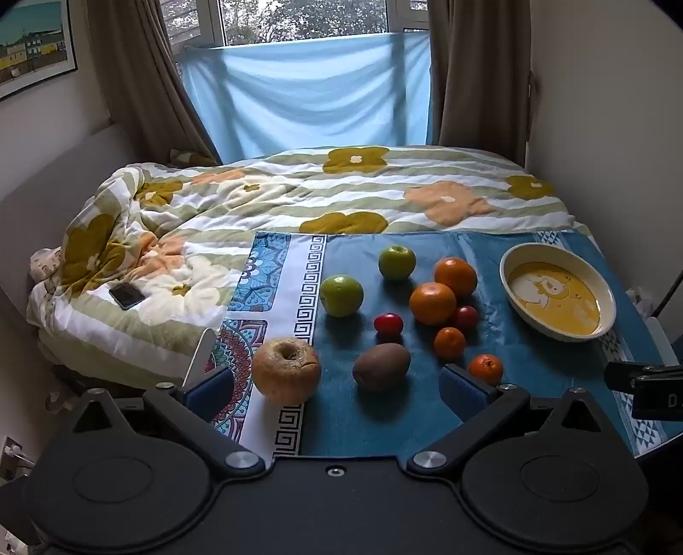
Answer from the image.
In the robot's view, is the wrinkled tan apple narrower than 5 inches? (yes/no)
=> Yes.
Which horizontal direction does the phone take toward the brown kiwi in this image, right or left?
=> Right.
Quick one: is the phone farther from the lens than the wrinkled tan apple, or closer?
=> Farther.
